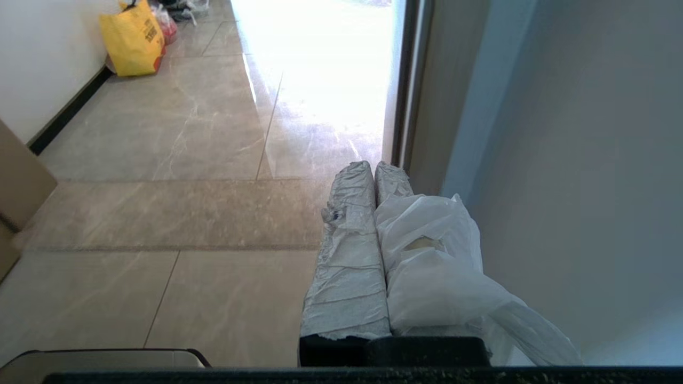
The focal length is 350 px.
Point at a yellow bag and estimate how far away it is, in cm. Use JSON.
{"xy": [131, 31], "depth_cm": 138.9}
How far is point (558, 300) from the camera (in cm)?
43.6
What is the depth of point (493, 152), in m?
0.612
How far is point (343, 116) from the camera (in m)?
1.275
